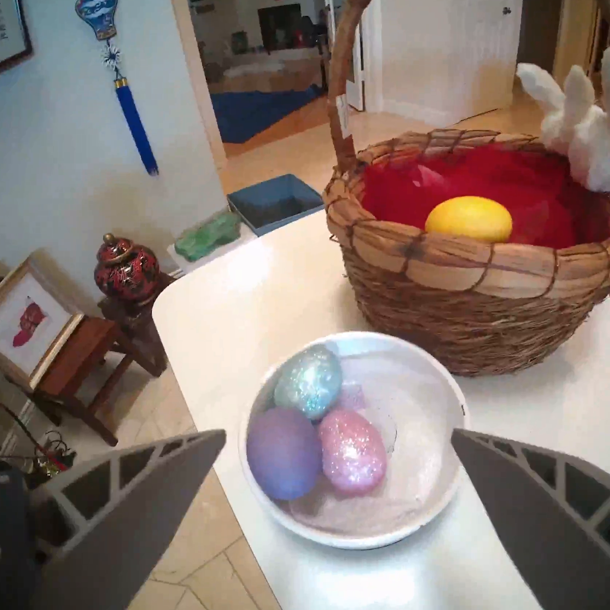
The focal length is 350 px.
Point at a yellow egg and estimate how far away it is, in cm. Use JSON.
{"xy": [468, 216], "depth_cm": 21.1}
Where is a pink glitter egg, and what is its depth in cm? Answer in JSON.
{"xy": [352, 444], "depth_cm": 19.8}
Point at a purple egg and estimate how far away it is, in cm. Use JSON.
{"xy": [284, 446], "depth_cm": 18.0}
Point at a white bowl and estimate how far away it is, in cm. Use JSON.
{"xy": [407, 386], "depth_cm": 25.2}
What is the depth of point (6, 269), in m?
0.945
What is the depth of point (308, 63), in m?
4.037
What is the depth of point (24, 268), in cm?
90.5
